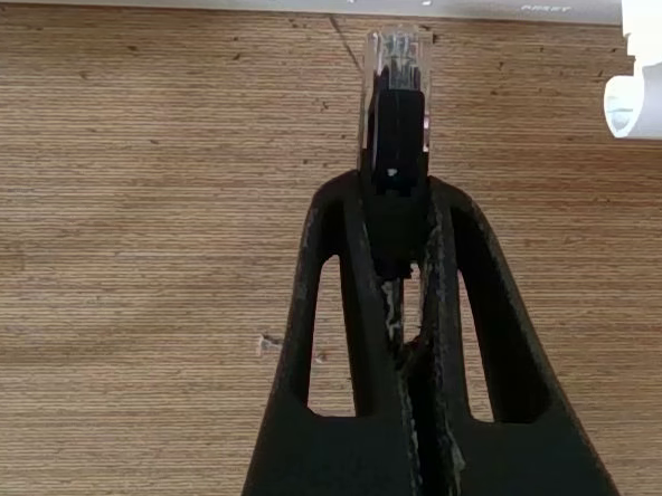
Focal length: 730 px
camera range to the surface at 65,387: 5.8 in
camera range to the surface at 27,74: 5.6 in
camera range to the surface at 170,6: 5.6 in
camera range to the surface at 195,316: 5.8 in
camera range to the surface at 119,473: 5.9 in
